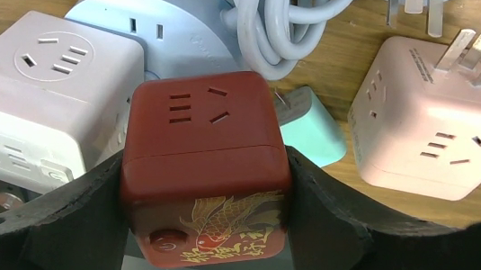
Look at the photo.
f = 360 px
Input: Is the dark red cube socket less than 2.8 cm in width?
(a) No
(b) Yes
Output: a
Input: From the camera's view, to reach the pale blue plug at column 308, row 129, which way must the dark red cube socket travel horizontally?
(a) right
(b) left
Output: a
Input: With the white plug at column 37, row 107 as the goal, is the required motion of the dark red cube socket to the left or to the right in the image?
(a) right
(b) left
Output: b
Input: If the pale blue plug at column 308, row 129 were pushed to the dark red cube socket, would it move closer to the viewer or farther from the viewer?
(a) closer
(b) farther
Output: a
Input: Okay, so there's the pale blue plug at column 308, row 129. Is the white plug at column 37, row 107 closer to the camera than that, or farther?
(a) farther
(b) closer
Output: b
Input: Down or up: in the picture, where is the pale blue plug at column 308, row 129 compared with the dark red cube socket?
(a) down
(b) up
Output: b
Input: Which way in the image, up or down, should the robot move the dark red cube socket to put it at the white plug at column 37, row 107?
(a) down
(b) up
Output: b
